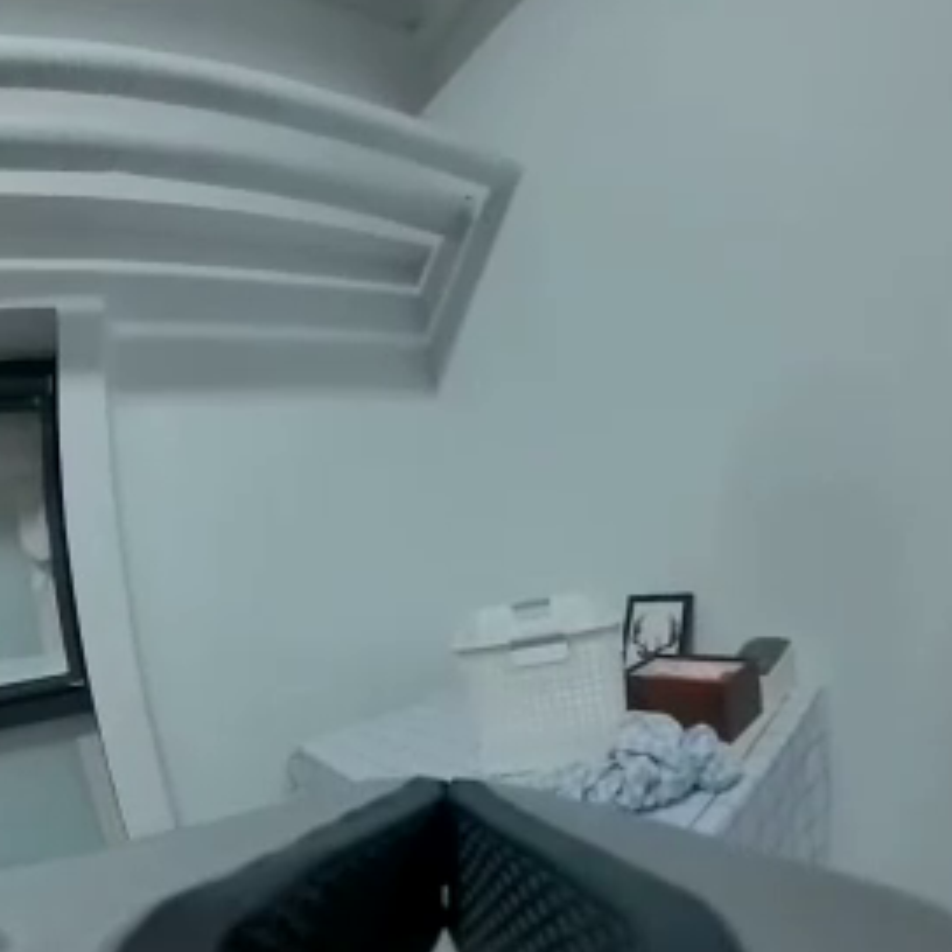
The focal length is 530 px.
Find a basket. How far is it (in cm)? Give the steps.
Pixel: (540, 666)
Endpoints: (467, 697), (619, 671)
Span in pixels = √((619 - 467)² + (697 - 671)²) = 154 px
True span ≈ 22.9 cm
Distance = focal length · true span / span in pixels = 530 · 22.9 / 154 = 78.8 cm
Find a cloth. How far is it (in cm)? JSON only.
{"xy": [659, 761], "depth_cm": 61.3}
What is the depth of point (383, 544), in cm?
150.2
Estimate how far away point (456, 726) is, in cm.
104.2
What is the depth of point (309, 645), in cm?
133.6
